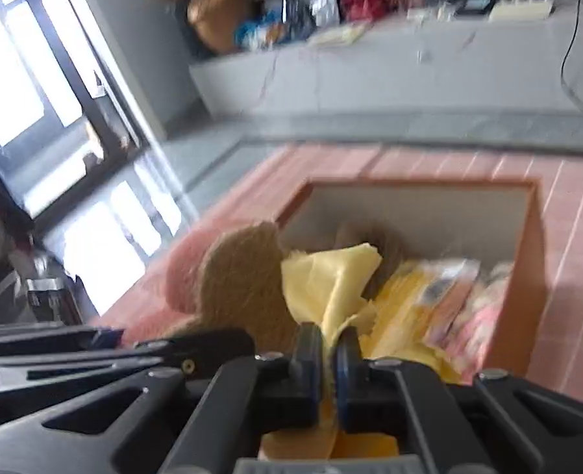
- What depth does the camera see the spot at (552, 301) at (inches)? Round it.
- 15 in
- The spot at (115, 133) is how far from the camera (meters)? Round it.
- 2.59 m
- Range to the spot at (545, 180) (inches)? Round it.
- 19 in
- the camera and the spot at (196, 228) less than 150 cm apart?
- yes
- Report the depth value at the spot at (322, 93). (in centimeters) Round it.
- 190 cm
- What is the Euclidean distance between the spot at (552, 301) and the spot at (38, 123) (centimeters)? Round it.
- 266 cm
